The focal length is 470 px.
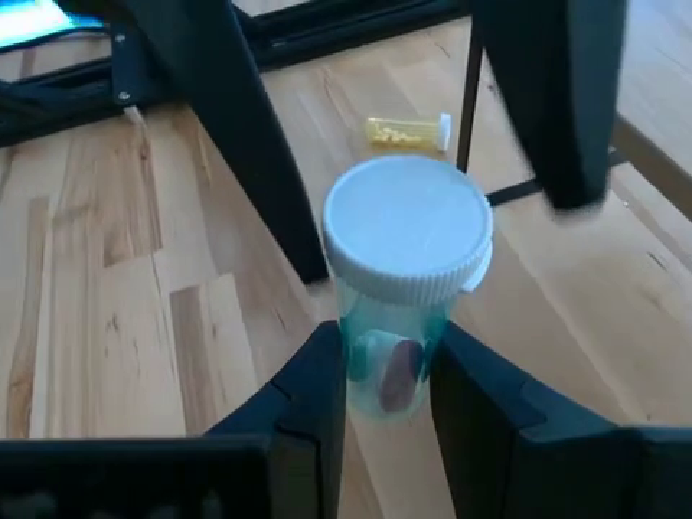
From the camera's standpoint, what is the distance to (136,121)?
421 mm

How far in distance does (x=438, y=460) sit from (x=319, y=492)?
0.194 metres

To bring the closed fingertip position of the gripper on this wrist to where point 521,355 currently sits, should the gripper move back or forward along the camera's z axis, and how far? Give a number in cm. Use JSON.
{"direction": "forward", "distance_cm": 15.4}

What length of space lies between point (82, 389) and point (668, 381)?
330 millimetres

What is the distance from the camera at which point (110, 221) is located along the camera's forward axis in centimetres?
35.4

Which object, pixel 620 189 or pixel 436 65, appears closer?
pixel 620 189

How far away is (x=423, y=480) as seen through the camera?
9.07 inches

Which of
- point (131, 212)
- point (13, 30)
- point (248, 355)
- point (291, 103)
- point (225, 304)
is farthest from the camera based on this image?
point (13, 30)

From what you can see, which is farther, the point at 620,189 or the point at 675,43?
the point at 620,189

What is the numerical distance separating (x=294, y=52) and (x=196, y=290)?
264 millimetres

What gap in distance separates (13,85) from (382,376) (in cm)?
46.0

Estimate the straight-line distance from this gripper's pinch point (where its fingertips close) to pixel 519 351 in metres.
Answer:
0.182

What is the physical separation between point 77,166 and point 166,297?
176 millimetres

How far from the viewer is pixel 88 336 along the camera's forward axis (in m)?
0.296

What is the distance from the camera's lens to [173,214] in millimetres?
352

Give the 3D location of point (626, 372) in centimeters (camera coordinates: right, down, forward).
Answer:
(15.2, 6.1, 25.2)

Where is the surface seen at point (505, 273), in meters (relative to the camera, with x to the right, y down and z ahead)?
(0.101, 0.009, 0.295)

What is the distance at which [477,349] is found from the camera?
0.288 ft

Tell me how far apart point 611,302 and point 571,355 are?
0.151 feet

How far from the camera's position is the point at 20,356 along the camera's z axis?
291mm

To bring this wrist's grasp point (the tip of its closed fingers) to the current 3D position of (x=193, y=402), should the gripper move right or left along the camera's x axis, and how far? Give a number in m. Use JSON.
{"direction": "left", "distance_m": 0.097}

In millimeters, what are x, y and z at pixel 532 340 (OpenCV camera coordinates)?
(107, 47, 267)

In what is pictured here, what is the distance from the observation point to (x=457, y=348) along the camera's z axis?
0.088 metres

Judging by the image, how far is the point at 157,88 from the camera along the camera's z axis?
417 millimetres

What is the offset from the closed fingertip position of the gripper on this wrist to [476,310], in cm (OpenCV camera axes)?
(6.9, 1.2, 17.3)

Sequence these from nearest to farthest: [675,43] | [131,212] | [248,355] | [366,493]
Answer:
[675,43], [366,493], [248,355], [131,212]

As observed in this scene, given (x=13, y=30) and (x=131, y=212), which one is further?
(x=13, y=30)
